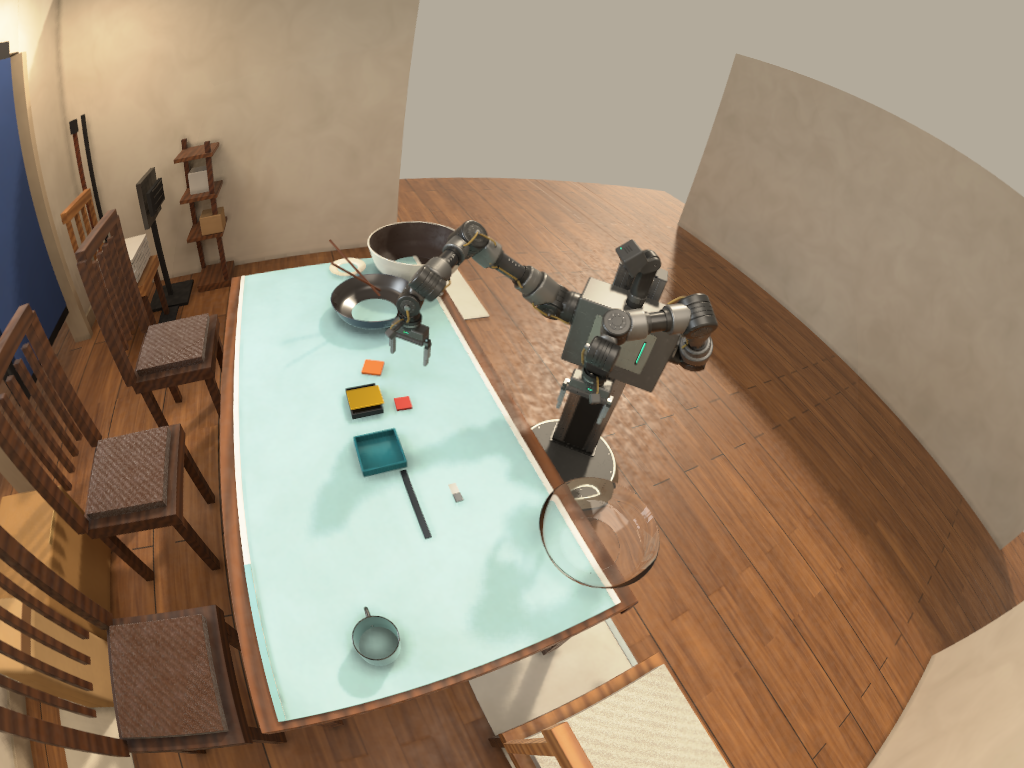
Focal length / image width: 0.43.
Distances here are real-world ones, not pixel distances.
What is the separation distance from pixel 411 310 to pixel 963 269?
189.87 inches

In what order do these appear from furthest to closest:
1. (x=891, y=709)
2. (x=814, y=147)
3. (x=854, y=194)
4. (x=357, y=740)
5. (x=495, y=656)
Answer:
(x=814, y=147) → (x=854, y=194) → (x=891, y=709) → (x=357, y=740) → (x=495, y=656)

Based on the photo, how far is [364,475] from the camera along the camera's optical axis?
4.093ft

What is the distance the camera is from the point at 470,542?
3.828 feet

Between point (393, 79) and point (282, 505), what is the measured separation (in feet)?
10.485

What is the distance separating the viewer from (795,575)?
6.553ft

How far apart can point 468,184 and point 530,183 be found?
99.5 cm

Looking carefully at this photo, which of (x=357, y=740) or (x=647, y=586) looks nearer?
(x=357, y=740)

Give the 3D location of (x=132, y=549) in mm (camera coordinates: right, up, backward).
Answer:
(-1803, -786, -1440)

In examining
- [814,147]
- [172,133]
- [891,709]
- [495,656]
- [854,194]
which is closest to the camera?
[495,656]

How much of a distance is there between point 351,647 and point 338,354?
108.3 cm

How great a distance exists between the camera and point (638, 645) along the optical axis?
1.659m

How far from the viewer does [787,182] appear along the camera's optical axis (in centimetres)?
412.0

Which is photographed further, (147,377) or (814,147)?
(814,147)

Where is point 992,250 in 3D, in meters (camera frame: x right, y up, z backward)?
(4.414, 1.226, -2.157)

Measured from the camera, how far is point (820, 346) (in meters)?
4.090

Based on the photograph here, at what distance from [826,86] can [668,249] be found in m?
2.903

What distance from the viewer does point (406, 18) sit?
2.450 m

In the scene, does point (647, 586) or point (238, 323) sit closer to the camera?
point (238, 323)

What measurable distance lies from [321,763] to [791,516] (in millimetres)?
2807

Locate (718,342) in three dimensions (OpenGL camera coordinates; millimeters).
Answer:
(1835, 369, -3617)

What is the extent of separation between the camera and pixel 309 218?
3292mm

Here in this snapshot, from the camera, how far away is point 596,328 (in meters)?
1.443
